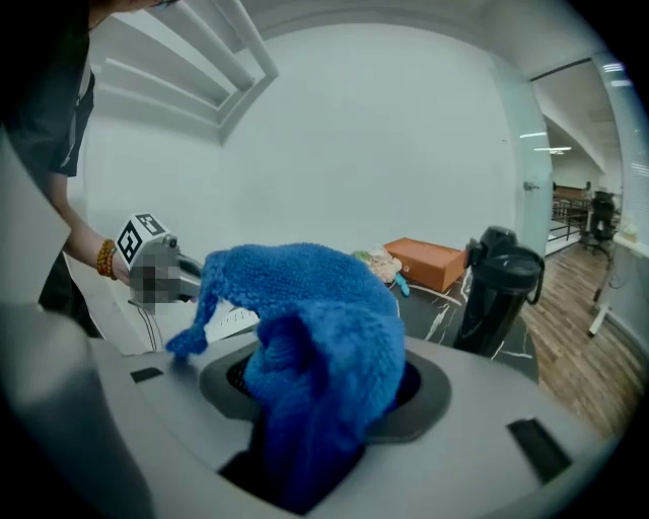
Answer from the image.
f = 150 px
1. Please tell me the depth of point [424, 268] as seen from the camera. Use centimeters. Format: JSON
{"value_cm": 38.5}
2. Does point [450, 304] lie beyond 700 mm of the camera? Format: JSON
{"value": false}
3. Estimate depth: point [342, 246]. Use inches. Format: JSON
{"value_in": 32.5}
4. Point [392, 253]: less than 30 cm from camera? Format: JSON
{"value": false}
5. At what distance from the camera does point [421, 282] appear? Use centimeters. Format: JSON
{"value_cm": 40.2}
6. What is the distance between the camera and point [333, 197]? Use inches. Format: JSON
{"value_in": 30.8}
